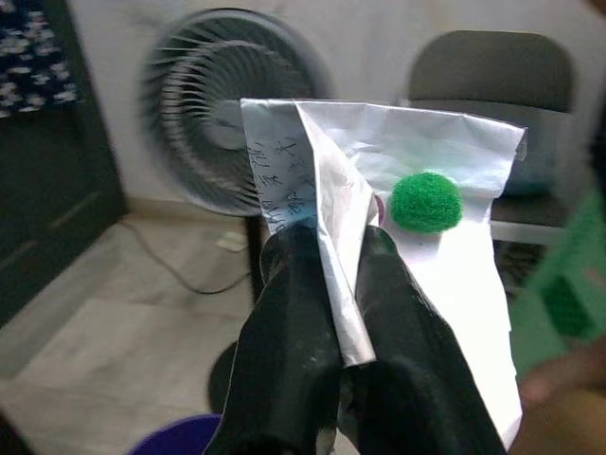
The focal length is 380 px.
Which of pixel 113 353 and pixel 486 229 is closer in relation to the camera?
pixel 486 229

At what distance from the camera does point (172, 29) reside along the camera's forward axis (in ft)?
1.477

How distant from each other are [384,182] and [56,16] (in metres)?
1.389

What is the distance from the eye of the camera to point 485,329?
0.117 metres

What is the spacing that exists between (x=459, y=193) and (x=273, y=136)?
0.067 metres

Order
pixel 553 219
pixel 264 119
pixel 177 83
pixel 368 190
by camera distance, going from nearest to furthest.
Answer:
pixel 264 119 < pixel 368 190 < pixel 177 83 < pixel 553 219

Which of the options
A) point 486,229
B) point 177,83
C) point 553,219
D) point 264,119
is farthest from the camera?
point 553,219

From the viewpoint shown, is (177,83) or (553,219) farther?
(553,219)

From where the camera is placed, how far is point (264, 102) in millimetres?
82

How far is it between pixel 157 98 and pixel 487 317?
47.6 centimetres

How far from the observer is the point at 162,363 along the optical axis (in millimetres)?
956

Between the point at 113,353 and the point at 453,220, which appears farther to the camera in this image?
the point at 113,353

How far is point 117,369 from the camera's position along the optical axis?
945 millimetres

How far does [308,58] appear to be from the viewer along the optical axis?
0.467 meters

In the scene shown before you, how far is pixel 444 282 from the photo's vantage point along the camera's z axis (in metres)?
0.119

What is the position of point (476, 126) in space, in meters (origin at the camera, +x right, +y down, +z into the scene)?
(0.050, -0.028, 0.109)

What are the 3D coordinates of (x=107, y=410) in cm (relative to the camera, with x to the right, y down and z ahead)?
(-43.8, 41.9, 86.8)

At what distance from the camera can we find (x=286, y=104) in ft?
0.268

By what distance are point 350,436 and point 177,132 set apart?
500 mm

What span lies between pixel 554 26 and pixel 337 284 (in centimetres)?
121.0

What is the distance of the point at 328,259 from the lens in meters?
0.064

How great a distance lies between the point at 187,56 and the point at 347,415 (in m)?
0.489

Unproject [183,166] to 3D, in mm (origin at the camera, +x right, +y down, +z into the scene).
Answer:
(-162, -80, 525)
